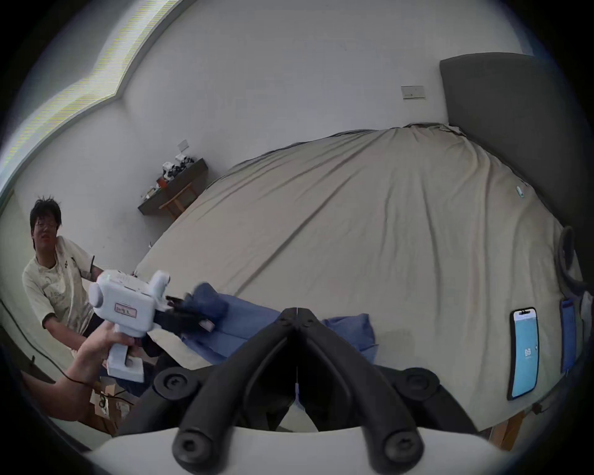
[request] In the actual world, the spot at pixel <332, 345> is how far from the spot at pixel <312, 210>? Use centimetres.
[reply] Around 48.3 centimetres, point to point.
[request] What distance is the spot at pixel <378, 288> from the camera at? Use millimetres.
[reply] It's about 286 millimetres away.
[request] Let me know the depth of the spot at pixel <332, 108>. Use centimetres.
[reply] About 103.1 centimetres from the camera.
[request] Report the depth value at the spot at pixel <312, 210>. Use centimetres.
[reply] The spot at pixel <312, 210> sits about 53.2 centimetres away.
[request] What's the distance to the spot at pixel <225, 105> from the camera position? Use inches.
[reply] 45.5 inches, roughly.
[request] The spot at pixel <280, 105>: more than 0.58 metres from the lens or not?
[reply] yes
